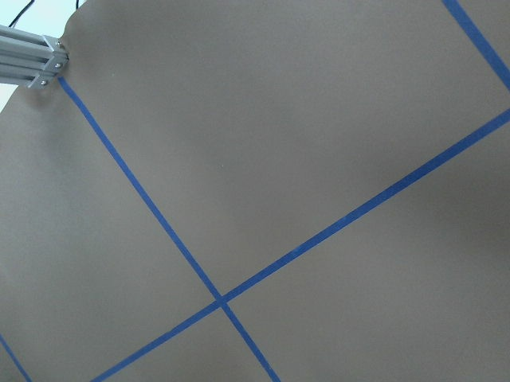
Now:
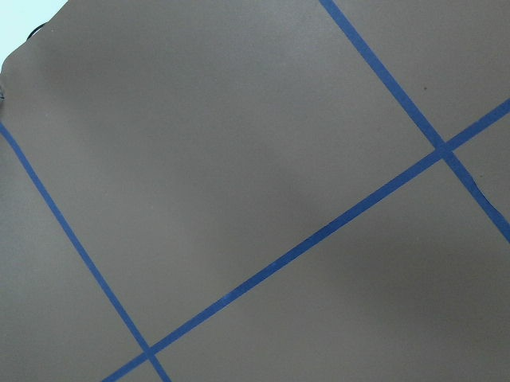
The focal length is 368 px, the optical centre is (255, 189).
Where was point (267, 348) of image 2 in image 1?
[337, 296]
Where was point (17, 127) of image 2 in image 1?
[83, 88]
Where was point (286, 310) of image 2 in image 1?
[356, 262]
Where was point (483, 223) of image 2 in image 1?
out of view
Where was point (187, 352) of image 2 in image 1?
[258, 301]
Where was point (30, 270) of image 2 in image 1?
[103, 226]
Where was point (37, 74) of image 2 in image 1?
[101, 33]
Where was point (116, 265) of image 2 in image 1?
[187, 220]
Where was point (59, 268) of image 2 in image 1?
[131, 224]
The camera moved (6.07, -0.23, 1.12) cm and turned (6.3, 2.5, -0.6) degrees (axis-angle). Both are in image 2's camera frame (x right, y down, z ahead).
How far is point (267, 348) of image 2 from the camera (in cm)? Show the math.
In image 1: (337, 296)
Lens distortion: small
Corrected for the turn = (337, 296) rotated by (-6.3, -2.5, 0.6) degrees = (322, 341)
Parallax in x = 322 - 267 = 55 px
Pixels from centre = 322 - 255 = 67 px
Depth = (focal length · move right - pixels from centre · move ahead) / parallax = (368 · 6.07 - 67 · 1.12) / 55 = (2233.76 - 75.04) / 55 = 2158.72 / 55 = 39.2 cm
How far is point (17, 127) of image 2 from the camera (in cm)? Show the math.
In image 1: (83, 88)
Lens distortion: small
Corrected for the turn = (83, 88) rotated by (-6.3, -2.5, 0.6) degrees = (68, 127)
Parallax in x = 68 - 17 = 51 px
Pixels from centre = 68 - 255 = -187 px
Depth = (focal length · move right - pixels from centre · move ahead) / parallax = (368 · 6.07 - (-187) · 1.12) / 51 = (2233.76 - (-209.44)) / 51 = 2443.2 / 51 = 47.9 cm
